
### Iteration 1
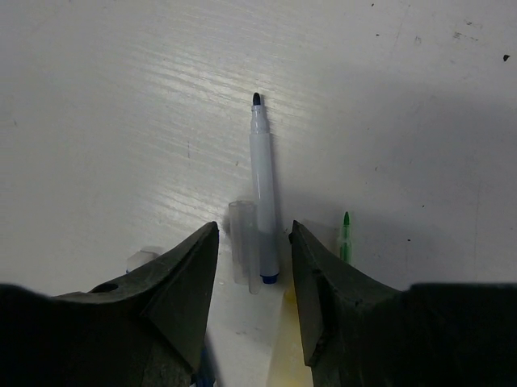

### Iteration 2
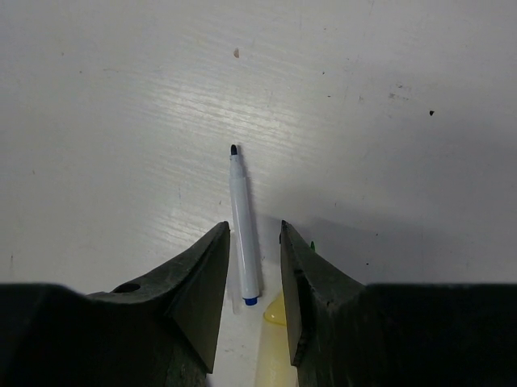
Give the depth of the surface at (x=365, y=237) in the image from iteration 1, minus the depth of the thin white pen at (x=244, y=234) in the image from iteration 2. -3.0 centimetres
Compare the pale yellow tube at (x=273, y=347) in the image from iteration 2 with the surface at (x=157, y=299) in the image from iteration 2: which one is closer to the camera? The surface at (x=157, y=299) in the image from iteration 2
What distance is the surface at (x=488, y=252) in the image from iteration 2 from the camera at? 15.1 centimetres
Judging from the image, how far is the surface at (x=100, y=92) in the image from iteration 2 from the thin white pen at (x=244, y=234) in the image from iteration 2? 11.6 centimetres
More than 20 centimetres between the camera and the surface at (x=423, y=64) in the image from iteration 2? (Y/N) N
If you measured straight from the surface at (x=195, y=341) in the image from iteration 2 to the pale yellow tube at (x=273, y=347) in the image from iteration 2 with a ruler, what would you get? 10.4 centimetres
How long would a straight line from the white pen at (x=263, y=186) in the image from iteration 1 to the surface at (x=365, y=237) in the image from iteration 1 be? 5.2 centimetres
